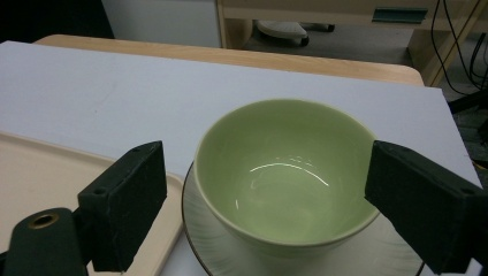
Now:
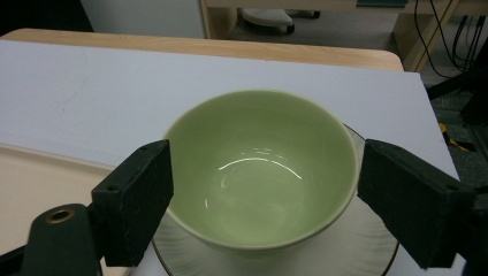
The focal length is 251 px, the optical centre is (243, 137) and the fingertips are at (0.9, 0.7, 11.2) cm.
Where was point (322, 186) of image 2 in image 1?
[350, 193]
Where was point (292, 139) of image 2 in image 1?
[321, 147]
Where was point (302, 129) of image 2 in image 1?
[331, 138]
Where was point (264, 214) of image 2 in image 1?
[292, 217]
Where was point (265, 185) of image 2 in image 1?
[293, 190]
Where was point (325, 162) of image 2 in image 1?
[354, 171]
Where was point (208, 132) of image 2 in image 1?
[240, 137]
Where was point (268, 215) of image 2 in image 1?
[296, 219]
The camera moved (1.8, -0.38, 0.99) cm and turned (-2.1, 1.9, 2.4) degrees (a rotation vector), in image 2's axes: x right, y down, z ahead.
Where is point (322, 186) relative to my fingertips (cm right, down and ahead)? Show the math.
Match in image 1: (350, 193)
Lens distortion: small
With the camera's turn undone = (350, 193) rotated by (2.1, -1.9, -2.4) degrees = (342, 178)
Shift in x = 342 − 322 = 20 px
Pixels from centre = 342 − 243 = 99 px
Depth = (focal length × move right − pixels from centre × move ahead) ÷ shift = (251 × 1.8 − 99 × 0.99) ÷ 20 = (451.8 − 98.01) ÷ 20 = 353.79 ÷ 20 = 17.7 cm
Right of the camera = (x − centre x) × depth ÷ focal length = (322 − 243) × 17.7 ÷ 251 = 5.6 cm
Down from the camera = (y − centre y) × depth ÷ focal length = (186 − 137) × 17.7 ÷ 251 = 3.5 cm
Offset = (right, down, depth) − fingertips = (5.6, 3.5, 17.7) − (0.9, 0.7, 11.2) = (4.7, 2.8, 6.5) cm
Between the fingers? no
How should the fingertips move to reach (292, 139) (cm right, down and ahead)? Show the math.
Match in image 1: (321, 147)
Lens distortion: small
With the camera's turn undone = (321, 147) rotated by (2.1, -1.9, -2.4) degrees = (312, 135)
Shift in x = 312 − 292 = 20 px
Pixels from centre = 312 − 243 = 69 px
Depth = (focal length × move right − pixels from centre × move ahead) ÷ shift = (251 × 1.8 − 69 × 0.99) ÷ 20 = (451.8 − 68.31) ÷ 20 = 383.49 ÷ 20 = 19.2 cm
Right of the camera = (x − centre x) × depth ÷ focal length = (292 − 243) × 19.2 ÷ 251 = 3.7 cm
Down from the camera = (y − centre y) × depth ÷ focal length = (139 − 137) × 19.2 ÷ 251 = 0.2 cm
Offset = (right, down, depth) − fingertips = (3.7, 0.2, 19.2) − (0.9, 0.7, 11.2) = (2.8, -0.5, 8.0) cm
Between the fingers? no
